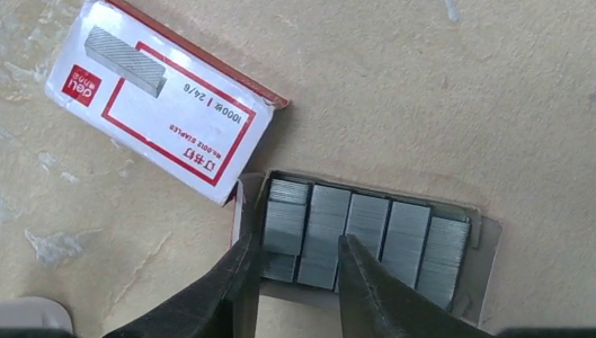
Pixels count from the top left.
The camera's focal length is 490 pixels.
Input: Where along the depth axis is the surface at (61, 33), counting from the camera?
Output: 0.170 m.
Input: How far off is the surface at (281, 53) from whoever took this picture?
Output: 0.162 m.
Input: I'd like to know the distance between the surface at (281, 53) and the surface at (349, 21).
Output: 0.024 m.
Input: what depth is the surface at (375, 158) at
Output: 0.163 m.
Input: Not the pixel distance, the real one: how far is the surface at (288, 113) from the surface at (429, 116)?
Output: 0.046 m.
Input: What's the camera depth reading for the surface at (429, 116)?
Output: 0.159 m.
